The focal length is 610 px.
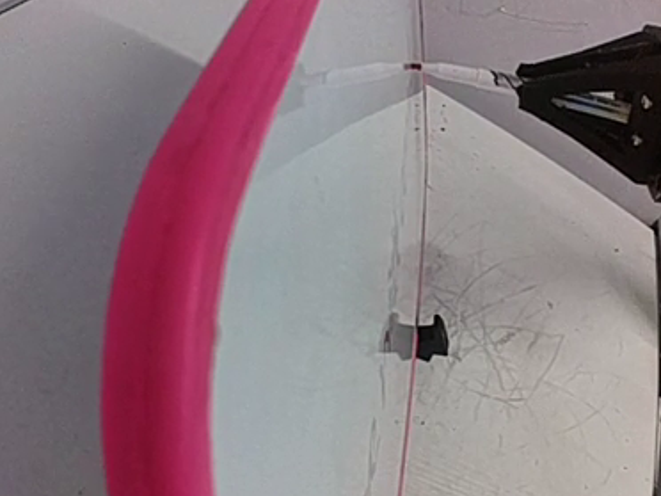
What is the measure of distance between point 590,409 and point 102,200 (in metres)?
0.40

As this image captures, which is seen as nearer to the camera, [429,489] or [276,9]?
[276,9]

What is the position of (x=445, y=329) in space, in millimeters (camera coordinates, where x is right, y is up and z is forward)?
(77, -54, 398)

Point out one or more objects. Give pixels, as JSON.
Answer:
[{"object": "marker", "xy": [455, 72]}]

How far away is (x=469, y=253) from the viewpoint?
50.1 cm

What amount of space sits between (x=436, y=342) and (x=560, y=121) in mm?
170

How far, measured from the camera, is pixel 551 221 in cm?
57.8

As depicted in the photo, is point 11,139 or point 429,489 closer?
point 429,489

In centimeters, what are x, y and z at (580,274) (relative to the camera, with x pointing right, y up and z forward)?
(23.7, -2.4, 54.2)

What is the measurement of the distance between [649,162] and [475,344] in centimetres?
20.3

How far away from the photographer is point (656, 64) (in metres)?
0.26

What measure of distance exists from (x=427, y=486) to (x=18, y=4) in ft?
1.85

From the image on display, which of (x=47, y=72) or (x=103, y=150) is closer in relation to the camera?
(x=103, y=150)

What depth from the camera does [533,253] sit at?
535 millimetres

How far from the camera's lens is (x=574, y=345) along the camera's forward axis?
47.7 centimetres

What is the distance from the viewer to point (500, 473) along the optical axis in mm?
373

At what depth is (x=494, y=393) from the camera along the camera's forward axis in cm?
41.5

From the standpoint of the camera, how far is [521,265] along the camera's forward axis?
516mm
